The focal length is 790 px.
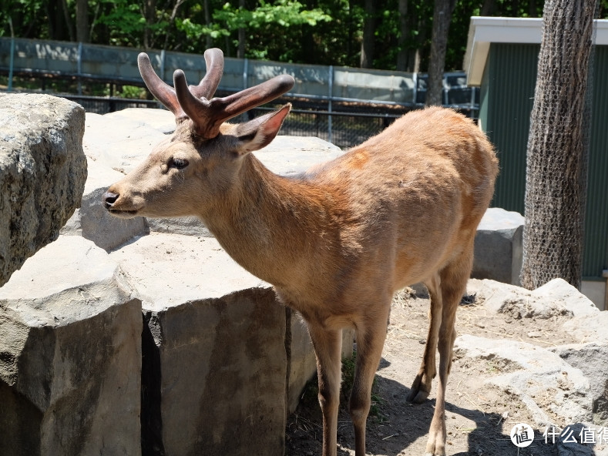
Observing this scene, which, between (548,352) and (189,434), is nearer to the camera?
(189,434)

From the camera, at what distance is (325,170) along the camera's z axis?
517 cm

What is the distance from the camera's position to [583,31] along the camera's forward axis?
9224mm

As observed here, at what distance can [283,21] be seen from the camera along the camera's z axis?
25.2m

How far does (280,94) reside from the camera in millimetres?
4066

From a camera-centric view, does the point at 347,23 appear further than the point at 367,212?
Yes

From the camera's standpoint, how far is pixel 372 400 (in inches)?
247

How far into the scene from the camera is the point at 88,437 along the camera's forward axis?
162 inches

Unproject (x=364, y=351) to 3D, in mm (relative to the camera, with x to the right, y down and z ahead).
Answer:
(372, 766, 4877)

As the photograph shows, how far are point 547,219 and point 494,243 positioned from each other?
0.74 meters

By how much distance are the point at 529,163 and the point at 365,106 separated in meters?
13.6

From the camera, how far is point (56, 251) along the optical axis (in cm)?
455

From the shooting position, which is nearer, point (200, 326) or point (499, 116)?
point (200, 326)

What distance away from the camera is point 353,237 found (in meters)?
4.74

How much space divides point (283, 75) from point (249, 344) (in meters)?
1.79

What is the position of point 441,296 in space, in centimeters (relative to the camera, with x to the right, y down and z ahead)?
(109, 54, 621)

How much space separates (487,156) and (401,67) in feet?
82.6

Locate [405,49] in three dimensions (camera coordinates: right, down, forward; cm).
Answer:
(396, -694, 3064)

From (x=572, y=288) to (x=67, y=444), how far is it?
621 cm

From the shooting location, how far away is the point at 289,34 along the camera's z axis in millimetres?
34715

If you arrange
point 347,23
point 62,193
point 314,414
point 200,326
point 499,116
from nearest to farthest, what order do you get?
1. point 62,193
2. point 200,326
3. point 314,414
4. point 499,116
5. point 347,23

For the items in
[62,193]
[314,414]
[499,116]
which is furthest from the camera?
[499,116]

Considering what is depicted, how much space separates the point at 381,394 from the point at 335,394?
137cm
